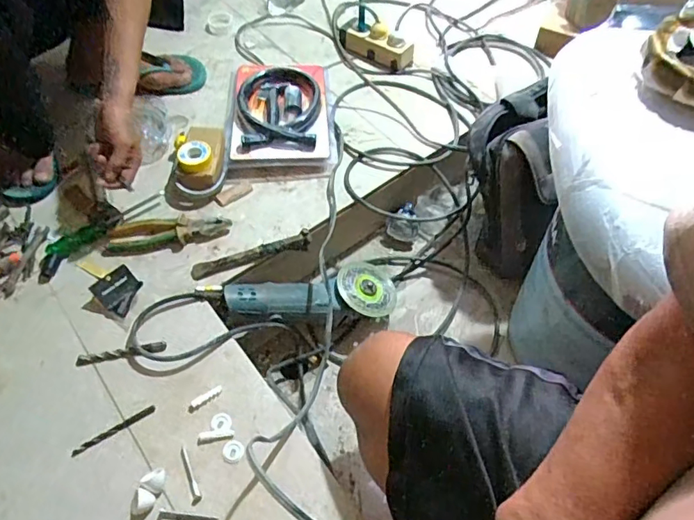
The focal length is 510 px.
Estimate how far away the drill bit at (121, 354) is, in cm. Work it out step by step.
Edges: (76, 361), (166, 345)
Real size across the line of sight ~ 12.5 cm
Size in pixels = sqrt((166 - 76)**2 + (361 - 345)**2) = 91 px
Depth = focal length * real size / size in pixels = 510 * 12.5 / 91 = 70.1 cm
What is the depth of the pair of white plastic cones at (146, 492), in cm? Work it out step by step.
Edges: (158, 468), (140, 516)
Real size across the line of sight ~ 5.9 cm
Size in pixels = sqrt((158 - 140)**2 + (516 - 468)**2) = 51 px
Depth = focal length * real size / size in pixels = 510 * 5.9 / 51 = 59.0 cm
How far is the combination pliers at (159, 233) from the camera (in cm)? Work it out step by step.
Edges: (108, 242), (231, 226)
Real size across the line of sight ~ 19.3 cm
Size in pixels = sqrt((231 - 108)**2 + (242 - 226)**2) = 124 px
Depth = focal length * real size / size in pixels = 510 * 19.3 / 124 = 79.4 cm
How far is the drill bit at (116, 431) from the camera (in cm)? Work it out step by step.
Edges: (71, 455), (155, 407)
Real size across the line of sight ~ 12.2 cm
Size in pixels = sqrt((155 - 71)**2 + (455 - 407)**2) = 97 px
Depth = focal length * real size / size in pixels = 510 * 12.2 / 97 = 64.1 cm
